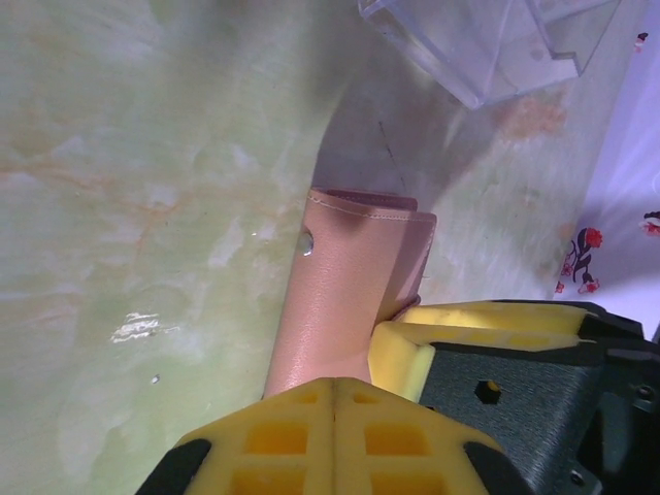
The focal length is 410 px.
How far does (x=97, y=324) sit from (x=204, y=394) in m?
0.04

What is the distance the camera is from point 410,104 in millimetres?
162

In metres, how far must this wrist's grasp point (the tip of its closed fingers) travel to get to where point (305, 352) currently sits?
0.03

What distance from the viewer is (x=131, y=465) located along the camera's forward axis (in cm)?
10.7

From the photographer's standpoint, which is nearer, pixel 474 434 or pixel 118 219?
pixel 474 434

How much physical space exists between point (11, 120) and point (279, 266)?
0.255ft

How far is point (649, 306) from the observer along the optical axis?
0.60m

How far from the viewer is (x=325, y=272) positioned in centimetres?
12.0

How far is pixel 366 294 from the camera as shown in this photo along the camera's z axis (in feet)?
0.43

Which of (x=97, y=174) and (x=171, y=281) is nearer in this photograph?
(x=97, y=174)

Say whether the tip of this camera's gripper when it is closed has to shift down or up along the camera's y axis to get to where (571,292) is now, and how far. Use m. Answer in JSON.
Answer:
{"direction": "down", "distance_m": 0.044}

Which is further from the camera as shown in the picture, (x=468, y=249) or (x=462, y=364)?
(x=468, y=249)

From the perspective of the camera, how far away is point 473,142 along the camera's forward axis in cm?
22.1

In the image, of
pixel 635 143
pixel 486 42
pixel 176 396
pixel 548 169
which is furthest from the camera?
pixel 635 143

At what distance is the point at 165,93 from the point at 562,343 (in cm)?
11.2

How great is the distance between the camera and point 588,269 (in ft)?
2.11

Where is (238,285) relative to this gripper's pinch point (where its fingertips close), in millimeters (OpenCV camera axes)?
(-28, -19, 23)

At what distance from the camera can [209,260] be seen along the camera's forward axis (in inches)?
4.26

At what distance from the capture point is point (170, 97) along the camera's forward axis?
3.46 inches

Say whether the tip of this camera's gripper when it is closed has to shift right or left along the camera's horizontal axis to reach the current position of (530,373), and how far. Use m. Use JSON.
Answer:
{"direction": "right", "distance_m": 0.045}

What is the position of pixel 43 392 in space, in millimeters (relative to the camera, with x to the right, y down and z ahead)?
(-61, 31, 85)

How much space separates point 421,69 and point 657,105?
622mm

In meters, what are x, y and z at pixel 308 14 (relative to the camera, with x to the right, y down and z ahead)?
(-0.006, -0.064, 0.111)

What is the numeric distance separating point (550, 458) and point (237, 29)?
123 millimetres

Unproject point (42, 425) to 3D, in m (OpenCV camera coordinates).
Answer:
(-0.062, 0.038, 0.087)

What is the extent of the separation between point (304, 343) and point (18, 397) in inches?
2.79

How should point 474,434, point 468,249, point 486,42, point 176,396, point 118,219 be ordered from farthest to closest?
point 468,249 → point 486,42 → point 176,396 → point 118,219 → point 474,434
